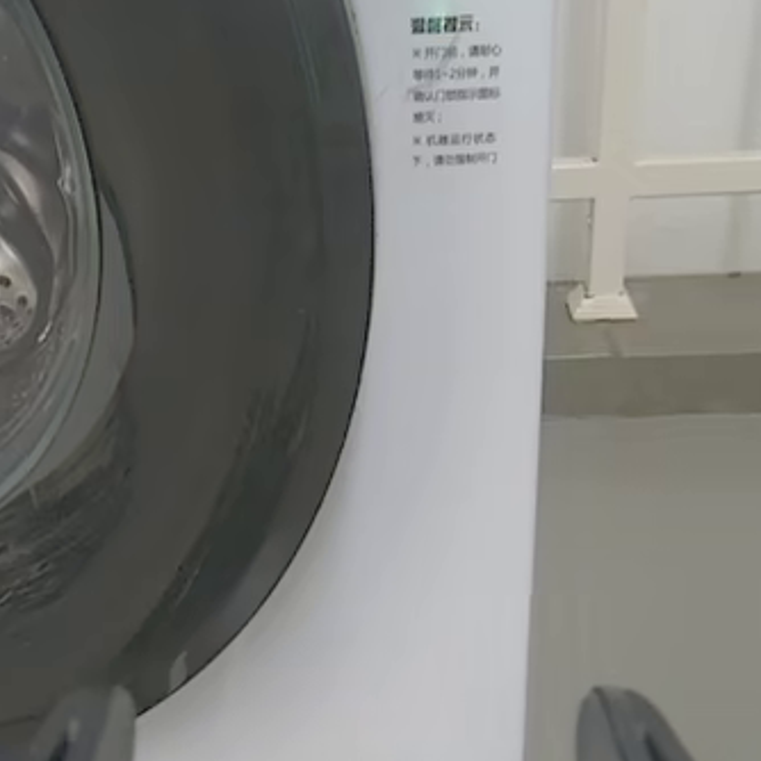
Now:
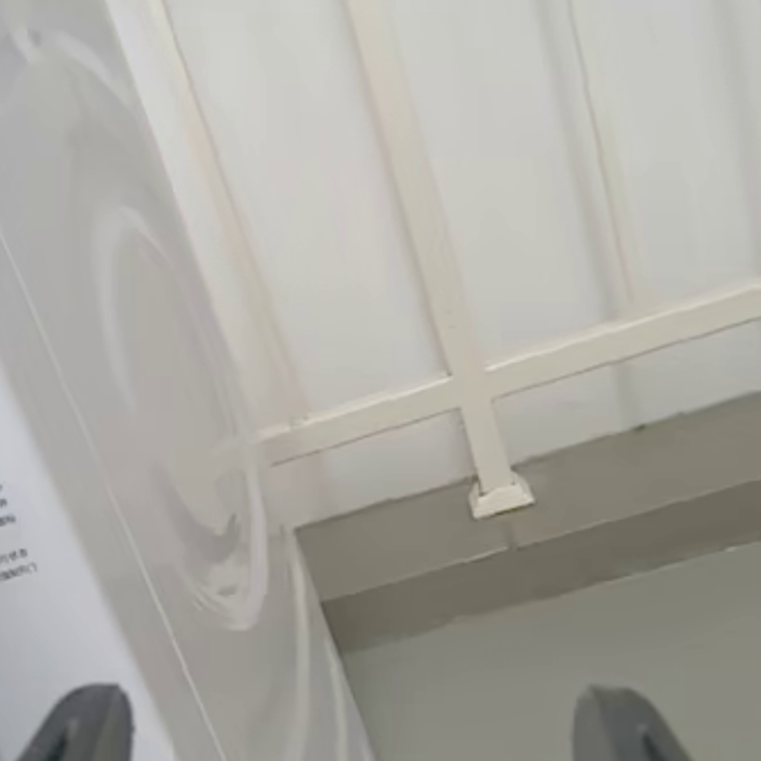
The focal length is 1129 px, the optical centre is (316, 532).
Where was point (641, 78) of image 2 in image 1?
out of view
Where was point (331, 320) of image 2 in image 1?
hidden
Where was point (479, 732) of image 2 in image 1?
[555, 522]
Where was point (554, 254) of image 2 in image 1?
[731, 66]
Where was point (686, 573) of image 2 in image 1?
out of view
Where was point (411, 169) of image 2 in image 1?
out of view
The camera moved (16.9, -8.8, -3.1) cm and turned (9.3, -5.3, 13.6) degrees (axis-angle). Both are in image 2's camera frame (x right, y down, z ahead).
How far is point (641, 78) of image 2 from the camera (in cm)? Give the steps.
Same point in image 1: out of view, so can't triangulate
Estimated depth ≈ 111.0 cm
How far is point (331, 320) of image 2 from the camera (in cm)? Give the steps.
Same point in image 1: hidden, so can't triangulate
Estimated depth ≈ 120.5 cm
